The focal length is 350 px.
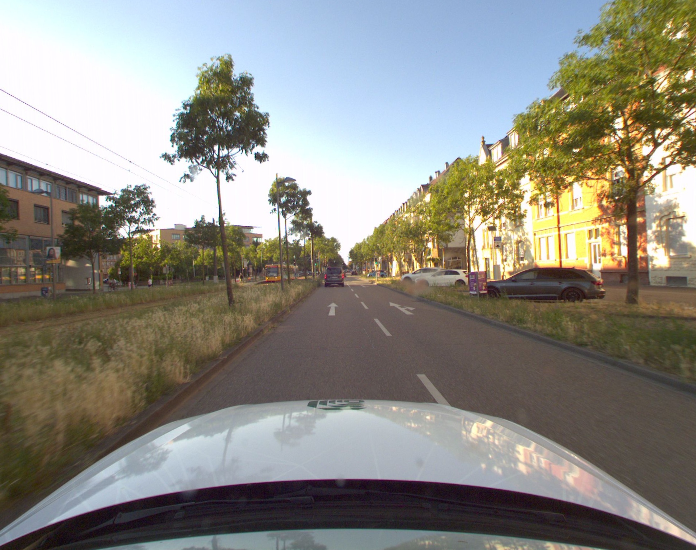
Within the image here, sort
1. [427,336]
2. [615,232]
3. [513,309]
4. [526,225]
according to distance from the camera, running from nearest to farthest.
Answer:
[427,336] < [513,309] < [615,232] < [526,225]

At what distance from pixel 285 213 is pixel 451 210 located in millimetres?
11009

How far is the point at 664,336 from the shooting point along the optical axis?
18.1 feet

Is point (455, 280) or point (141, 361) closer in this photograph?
point (141, 361)

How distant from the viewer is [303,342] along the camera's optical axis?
24.2 ft

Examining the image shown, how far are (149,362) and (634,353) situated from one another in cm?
700

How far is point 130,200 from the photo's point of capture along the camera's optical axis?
22.7 m

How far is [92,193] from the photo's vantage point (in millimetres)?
45472

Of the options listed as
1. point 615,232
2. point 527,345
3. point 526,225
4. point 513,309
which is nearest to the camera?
point 527,345

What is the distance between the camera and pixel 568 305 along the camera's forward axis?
1147 centimetres

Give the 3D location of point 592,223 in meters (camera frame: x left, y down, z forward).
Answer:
(-16.48, -3.48, 24.33)

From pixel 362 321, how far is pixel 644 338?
6.48 meters

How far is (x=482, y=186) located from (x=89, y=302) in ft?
72.0

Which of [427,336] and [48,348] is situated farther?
[427,336]

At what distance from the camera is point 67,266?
45985 mm

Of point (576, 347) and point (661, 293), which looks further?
point (661, 293)

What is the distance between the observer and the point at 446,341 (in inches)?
290

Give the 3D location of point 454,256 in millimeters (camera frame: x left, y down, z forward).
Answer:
(-20526, -3614, 68196)

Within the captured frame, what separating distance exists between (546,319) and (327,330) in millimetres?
4990

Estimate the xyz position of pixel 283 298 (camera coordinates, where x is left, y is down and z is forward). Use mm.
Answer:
(2708, 948, 14297)

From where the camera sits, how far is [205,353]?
5614 mm

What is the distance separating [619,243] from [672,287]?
478 centimetres

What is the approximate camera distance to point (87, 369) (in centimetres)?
364
